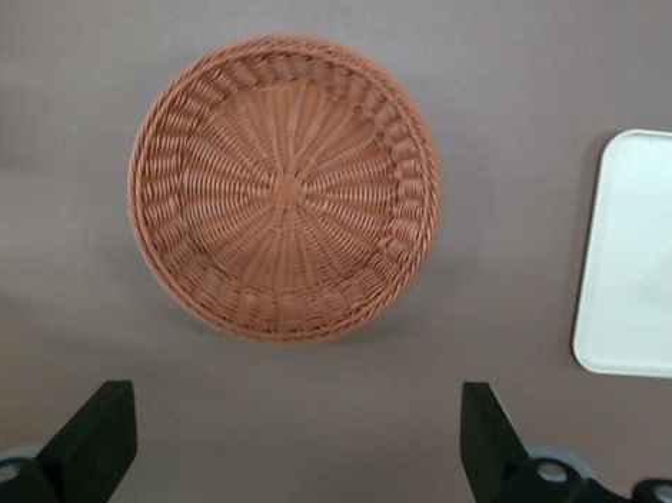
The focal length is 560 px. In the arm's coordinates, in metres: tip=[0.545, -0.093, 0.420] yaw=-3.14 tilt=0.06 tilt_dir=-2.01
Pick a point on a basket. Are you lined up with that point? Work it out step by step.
Basket: pixel (285, 176)
Spot straight below the gripper: (320, 219)
Error right in the picture ~ -0.034 m
Error up in the picture ~ 0.044 m
Picture right, in the arm's axes = (cos(yaw), sin(yaw)) = (cos(-3.14), sin(-3.14)) = (-1.000, -0.002)
Picture up, in the arm's axes = (-sin(yaw), cos(yaw)) = (0.002, -1.000)
Move = error right * picture right + error up * picture up = -0.034 * (-1.000, -0.002) + 0.044 * (0.002, -1.000) = (0.034, -0.044) m
Goal = tip + move = (0.545, -0.093) + (0.034, -0.044) = (0.579, -0.137) m
Distance to move = sqrt(0.034**2 + (-0.044)**2) = 0.056 m
Lined up (within 0.02 m)? 0.056 >= 0.02, so no
